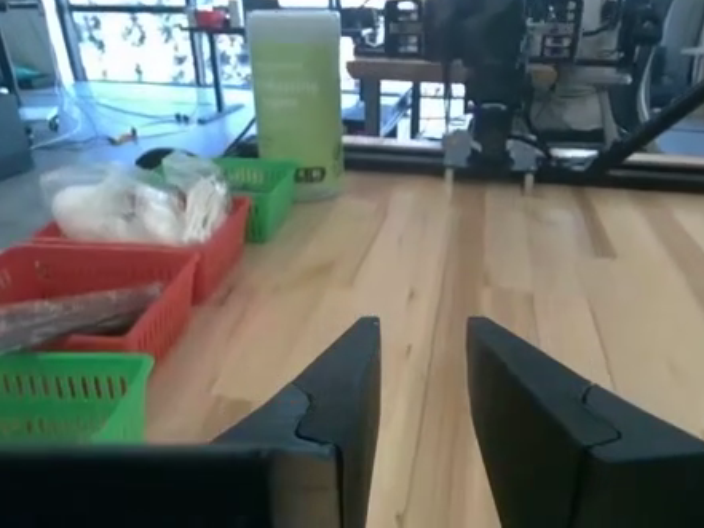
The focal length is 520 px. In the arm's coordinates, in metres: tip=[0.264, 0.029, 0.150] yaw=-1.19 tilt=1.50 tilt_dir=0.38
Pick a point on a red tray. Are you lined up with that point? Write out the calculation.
Red tray: at (37, 271)
Going straight down, the gripper lands: below the image
Error right in the image ≈ -0.278 m
Error up in the image ≈ 0.262 m
Image right, in the arm's axes = (cos(yaw), sin(yaw)) = (cos(-1.19), sin(-1.19)) = (0.372, -0.928)
Image up, in the arm's axes = (-sin(yaw), cos(yaw)) = (0.928, 0.372)
Move = error right * image right + error up * image up = -0.278 * (0.372, -0.928) + 0.262 * (0.928, 0.372) = (0.140, 0.355) m
Target = tip + move = (0.264, 0.029) + (0.140, 0.355) = (0.404, 0.384) m
Length of the move = sqrt(0.140^2 + 0.355^2) = 0.382 m
Lined up (within 0.02 m)? 0.382 >= 0.02, so no
